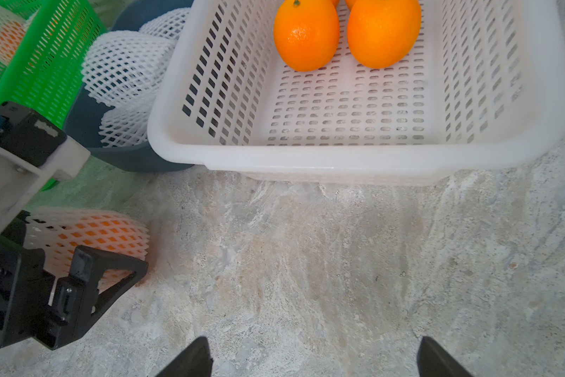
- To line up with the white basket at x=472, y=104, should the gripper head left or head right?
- right
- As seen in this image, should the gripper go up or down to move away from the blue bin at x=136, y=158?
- down
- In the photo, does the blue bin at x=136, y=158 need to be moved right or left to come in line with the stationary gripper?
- right
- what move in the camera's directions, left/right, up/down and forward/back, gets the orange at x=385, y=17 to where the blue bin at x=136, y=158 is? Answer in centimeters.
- 26.8 cm to the left, 12.1 cm down, 3.5 cm forward
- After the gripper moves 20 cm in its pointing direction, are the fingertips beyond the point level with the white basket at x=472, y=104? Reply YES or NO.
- YES
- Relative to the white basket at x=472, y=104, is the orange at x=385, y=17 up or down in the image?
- up
